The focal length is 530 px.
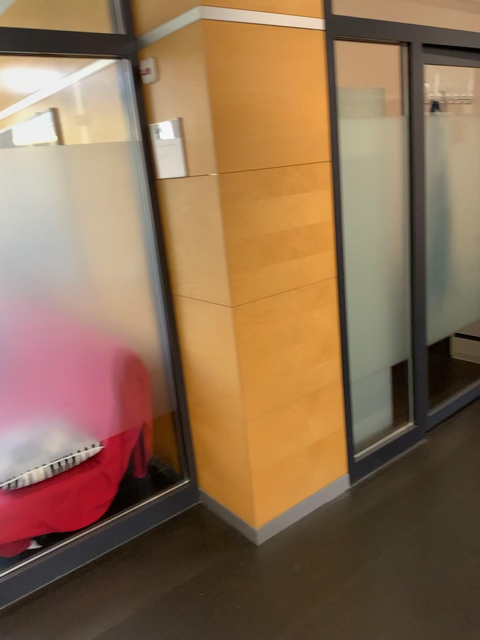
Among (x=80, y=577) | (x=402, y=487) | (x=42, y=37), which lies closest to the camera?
(x=42, y=37)

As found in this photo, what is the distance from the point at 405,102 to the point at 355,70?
0.30 meters

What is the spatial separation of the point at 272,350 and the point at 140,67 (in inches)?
48.9

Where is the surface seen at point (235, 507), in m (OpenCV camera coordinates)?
(-0.02, 0.86, 2.34)

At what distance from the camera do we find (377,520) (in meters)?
2.37

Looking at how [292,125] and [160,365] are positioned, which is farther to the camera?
[160,365]

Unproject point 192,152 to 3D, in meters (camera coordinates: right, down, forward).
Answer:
(-0.17, -0.58, 1.93)

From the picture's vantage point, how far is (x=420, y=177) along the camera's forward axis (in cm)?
286

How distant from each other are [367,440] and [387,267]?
0.98m

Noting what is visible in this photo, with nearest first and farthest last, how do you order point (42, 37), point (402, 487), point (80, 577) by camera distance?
point (42, 37), point (80, 577), point (402, 487)

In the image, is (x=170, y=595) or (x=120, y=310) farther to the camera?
(x=120, y=310)

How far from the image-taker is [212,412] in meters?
2.27

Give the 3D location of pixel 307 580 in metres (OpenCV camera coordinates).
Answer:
(0.27, 1.04, 2.07)

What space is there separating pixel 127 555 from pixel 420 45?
2.72m

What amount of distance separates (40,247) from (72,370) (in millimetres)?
525

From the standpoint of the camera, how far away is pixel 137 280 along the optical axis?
2.34 metres

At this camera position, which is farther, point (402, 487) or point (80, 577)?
point (402, 487)

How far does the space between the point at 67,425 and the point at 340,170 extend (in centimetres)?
171

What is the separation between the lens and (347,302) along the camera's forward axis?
2.70 meters

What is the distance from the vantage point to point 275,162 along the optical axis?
2109mm

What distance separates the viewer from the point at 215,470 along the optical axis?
2391 mm

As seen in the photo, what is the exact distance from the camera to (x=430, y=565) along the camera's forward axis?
209 cm

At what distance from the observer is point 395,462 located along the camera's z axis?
2.81m
